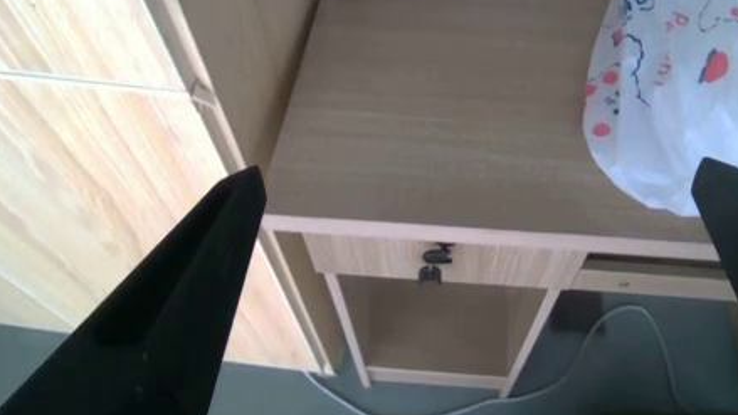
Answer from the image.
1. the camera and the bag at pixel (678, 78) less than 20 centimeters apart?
Nope
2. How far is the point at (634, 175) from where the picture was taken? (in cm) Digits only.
47.4
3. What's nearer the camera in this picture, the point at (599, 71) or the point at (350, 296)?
point at (599, 71)
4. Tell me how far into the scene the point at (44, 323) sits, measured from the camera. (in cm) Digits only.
111.2
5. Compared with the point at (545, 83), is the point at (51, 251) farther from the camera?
Yep
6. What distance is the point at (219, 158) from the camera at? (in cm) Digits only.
52.8
